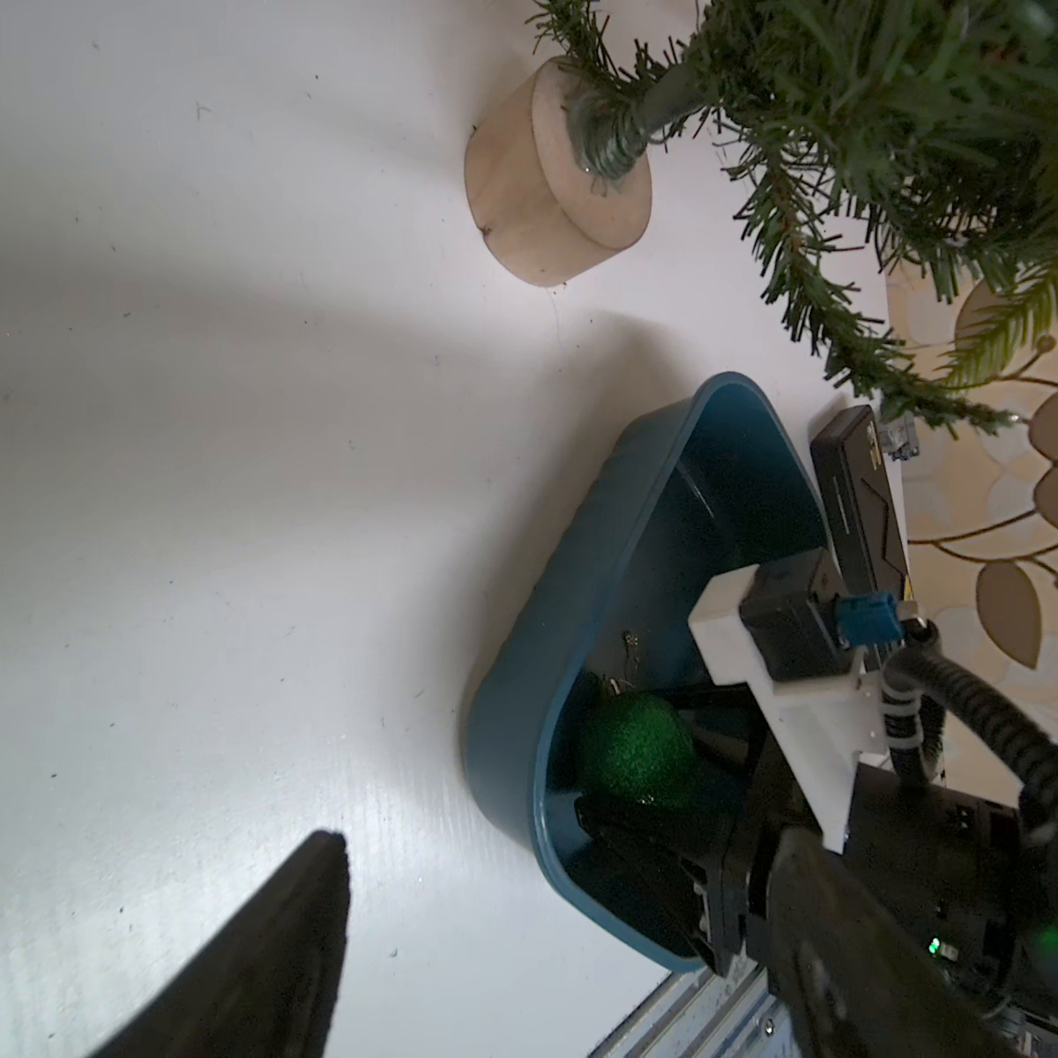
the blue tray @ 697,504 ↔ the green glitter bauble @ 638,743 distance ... 6.3 inches
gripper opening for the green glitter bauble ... 2.1 inches
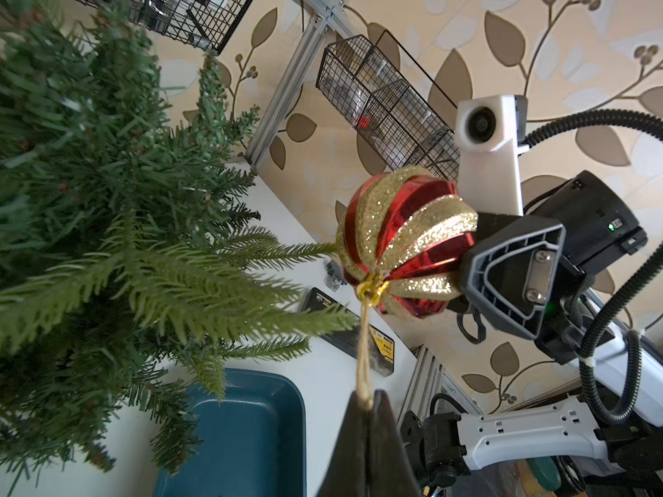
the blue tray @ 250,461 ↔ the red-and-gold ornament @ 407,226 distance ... 16.5 inches
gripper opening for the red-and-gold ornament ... 2.6 inches
